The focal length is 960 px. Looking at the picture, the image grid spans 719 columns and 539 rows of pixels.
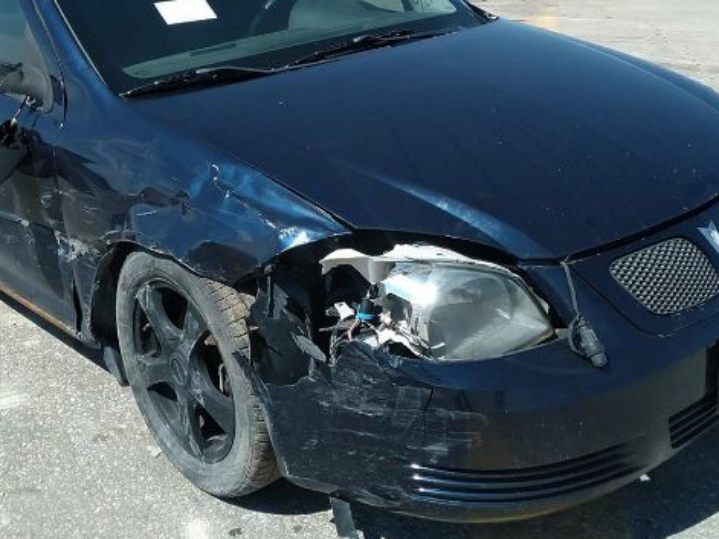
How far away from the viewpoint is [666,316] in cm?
222

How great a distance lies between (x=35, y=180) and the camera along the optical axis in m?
2.95

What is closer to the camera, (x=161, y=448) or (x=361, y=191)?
(x=361, y=191)

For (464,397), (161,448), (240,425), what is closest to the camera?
(464,397)

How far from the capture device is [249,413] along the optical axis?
240cm

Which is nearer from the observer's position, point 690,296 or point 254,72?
point 690,296

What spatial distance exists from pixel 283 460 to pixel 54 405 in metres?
1.26

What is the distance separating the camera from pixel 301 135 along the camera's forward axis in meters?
2.46

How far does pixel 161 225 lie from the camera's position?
2464mm

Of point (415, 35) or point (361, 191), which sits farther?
point (415, 35)

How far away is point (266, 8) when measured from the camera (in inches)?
130

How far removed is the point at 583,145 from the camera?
8.27 feet

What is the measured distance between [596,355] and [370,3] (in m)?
1.90

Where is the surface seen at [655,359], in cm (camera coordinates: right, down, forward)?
(65, 20, 216)

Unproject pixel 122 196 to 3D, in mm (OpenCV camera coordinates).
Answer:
(-644, -199, 2585)

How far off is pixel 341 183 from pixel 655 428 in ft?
2.95

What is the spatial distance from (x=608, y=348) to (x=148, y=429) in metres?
1.55

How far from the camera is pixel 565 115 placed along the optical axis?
105 inches

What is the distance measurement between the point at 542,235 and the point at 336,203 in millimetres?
471

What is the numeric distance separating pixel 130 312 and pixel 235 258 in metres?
0.65

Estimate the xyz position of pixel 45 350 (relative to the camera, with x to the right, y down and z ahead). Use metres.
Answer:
(-1.21, 0.31, 3.68)

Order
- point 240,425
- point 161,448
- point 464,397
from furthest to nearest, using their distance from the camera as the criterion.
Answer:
point 161,448 > point 240,425 > point 464,397

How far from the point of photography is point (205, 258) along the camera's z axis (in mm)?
2344
